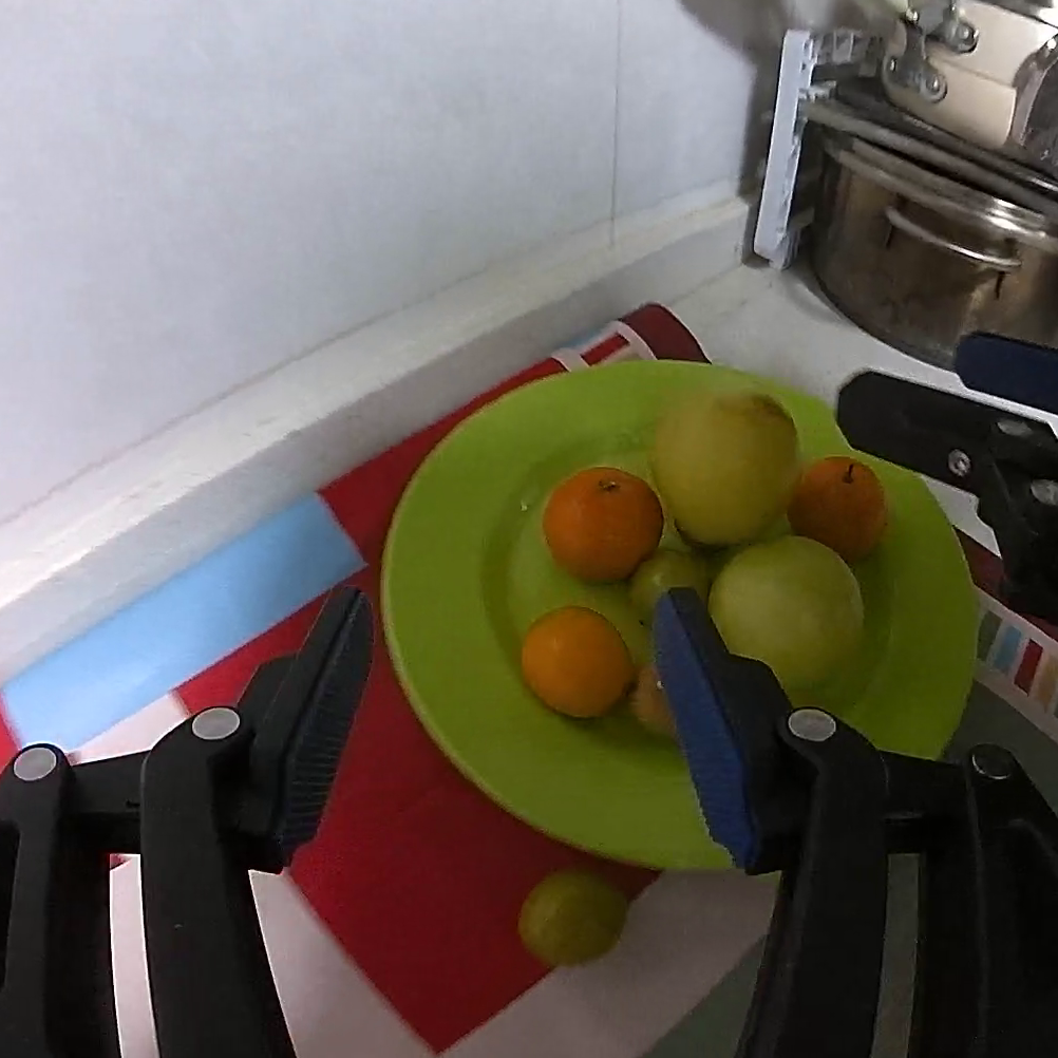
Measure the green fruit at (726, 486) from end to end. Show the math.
Real span ≈ 4.7 cm
Edge pixels: (720, 394), (731, 544)
Span in the image = √((731 - 720)² + (544 - 394)²) = 150 px
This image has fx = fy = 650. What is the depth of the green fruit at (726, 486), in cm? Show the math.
Distance = focal length · real span / span in the image = 650 · 4.7 / 150 = 20.4 cm
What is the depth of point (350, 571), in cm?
23.3
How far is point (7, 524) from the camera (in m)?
0.179
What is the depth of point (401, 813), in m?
0.171
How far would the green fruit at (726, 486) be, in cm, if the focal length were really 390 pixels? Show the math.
Distance = focal length · real span / span in the image = 390 · 4.7 / 150 = 12.2 cm
